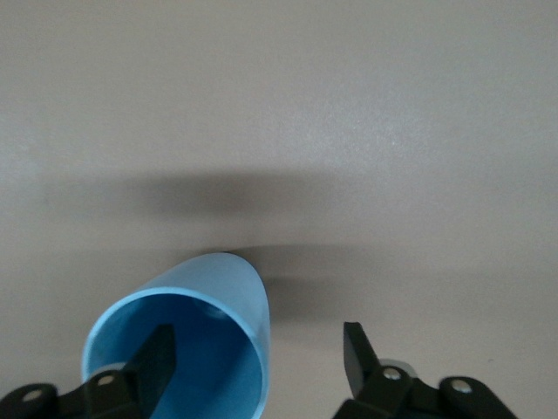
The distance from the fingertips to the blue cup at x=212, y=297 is 0.040 m.
